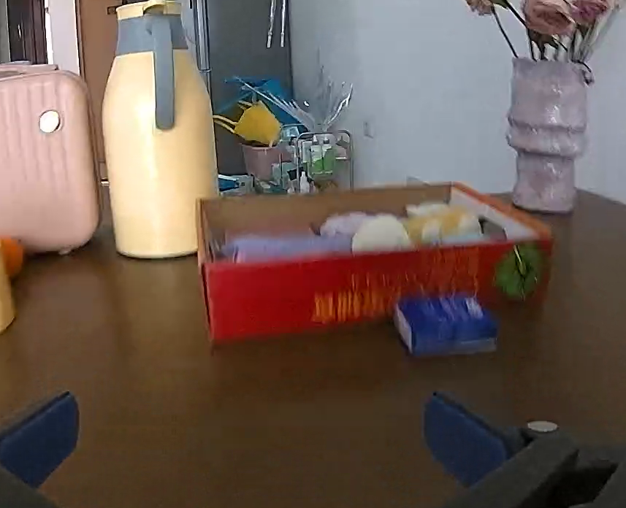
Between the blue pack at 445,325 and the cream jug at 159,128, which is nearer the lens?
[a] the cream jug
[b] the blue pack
[b]
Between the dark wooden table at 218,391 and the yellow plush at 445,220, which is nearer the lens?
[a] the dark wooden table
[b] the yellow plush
[a]
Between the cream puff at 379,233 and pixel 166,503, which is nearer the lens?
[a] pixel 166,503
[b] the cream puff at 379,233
[a]
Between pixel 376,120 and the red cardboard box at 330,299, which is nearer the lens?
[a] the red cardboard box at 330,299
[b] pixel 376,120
[a]
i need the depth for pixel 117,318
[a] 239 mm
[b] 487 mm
[b]
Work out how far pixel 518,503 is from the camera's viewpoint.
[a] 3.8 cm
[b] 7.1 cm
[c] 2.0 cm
[b]
